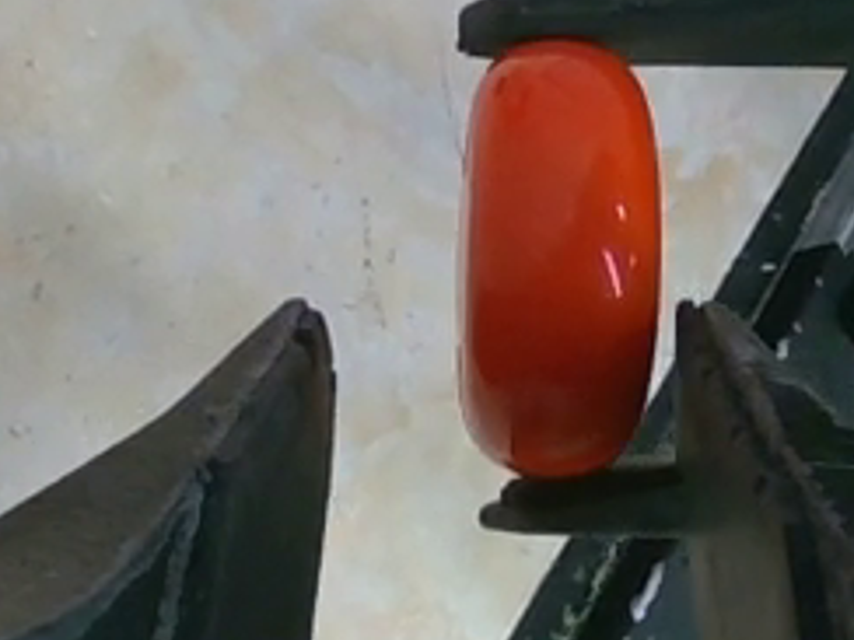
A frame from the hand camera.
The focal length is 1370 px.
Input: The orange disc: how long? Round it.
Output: Around 2 inches, longest side.
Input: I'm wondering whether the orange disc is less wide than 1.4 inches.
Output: yes
